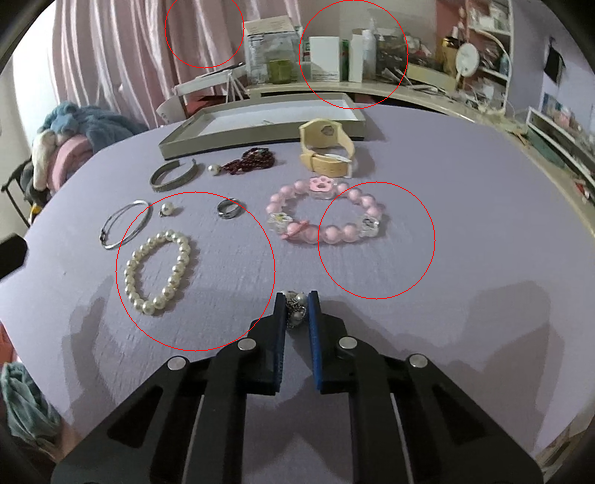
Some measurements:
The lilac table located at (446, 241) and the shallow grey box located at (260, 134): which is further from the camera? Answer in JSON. {"estimate": "shallow grey box"}
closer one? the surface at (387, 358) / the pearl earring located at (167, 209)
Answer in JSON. {"estimate": "surface at (387, 358)"}
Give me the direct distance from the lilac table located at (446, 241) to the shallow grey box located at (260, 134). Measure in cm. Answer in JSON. {"estimate_cm": 24.5}
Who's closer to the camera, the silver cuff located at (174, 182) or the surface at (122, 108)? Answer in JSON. {"estimate": "silver cuff located at (174, 182)"}
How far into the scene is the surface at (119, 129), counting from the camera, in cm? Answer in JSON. {"estimate_cm": 80.3}
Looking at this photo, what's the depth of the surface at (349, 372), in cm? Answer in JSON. {"estimate_cm": 6.8}
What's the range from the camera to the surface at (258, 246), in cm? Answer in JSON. {"estimate_cm": 16.6}
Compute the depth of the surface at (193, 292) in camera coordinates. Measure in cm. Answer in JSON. {"estimate_cm": 14.3}
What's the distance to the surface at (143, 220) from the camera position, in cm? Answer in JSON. {"estimate_cm": 19.9}
